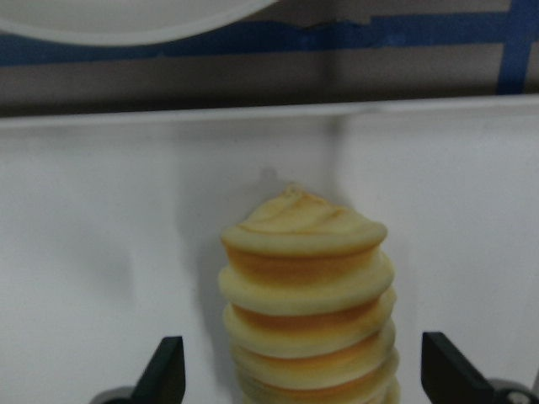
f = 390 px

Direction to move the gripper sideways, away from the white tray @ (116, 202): right.
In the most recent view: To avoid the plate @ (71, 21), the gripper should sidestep right.
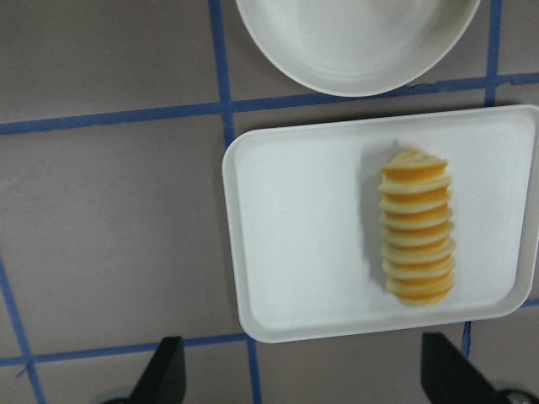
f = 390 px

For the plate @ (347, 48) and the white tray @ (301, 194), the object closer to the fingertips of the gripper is the white tray.
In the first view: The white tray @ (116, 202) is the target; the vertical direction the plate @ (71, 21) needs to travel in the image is down.
